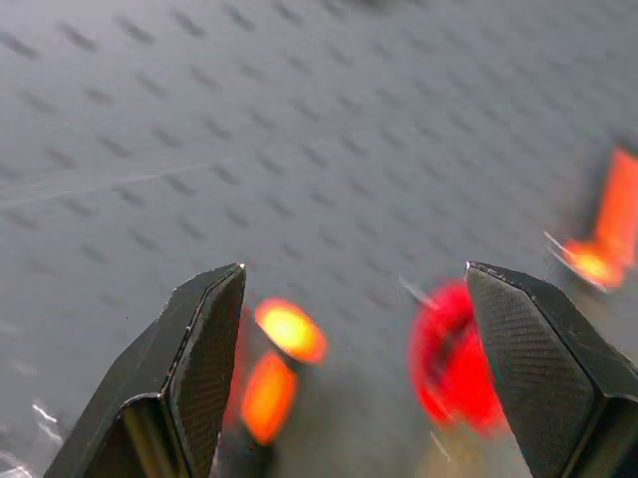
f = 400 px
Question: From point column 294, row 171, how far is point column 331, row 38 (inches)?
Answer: approx. 2.9 inches

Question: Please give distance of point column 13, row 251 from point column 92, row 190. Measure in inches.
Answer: approx. 1.7 inches

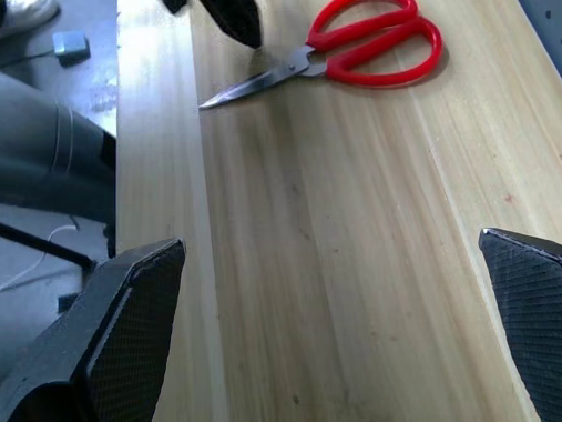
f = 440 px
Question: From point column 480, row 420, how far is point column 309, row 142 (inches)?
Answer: approx. 6.8 inches

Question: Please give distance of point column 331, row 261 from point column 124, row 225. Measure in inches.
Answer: approx. 4.8 inches

